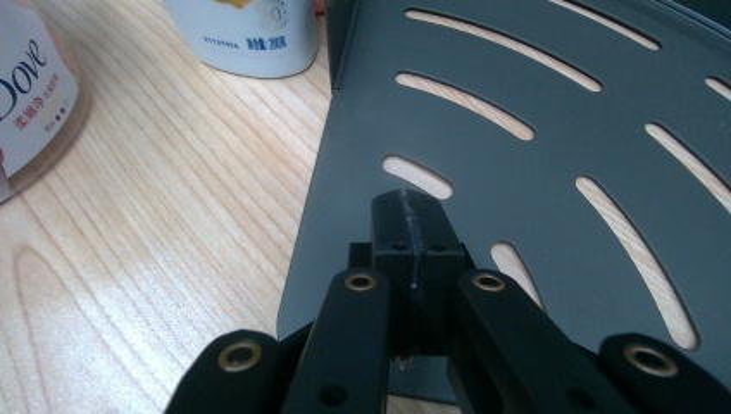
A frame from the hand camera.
Q: What distance separates the spot at (683, 26) from the camera (cm)? Tell me briefly.
A: Depth: 15.9 cm.
Q: depth from camera for the slotted dark rack at (554, 130)
Give it in cm. Tell me briefly.
A: About 13.4 cm.
Q: Determine whether the spot at (42, 252) or the spot at (509, 104) is closer to the camera. Tell me briefly.
A: The spot at (42, 252), it seems.
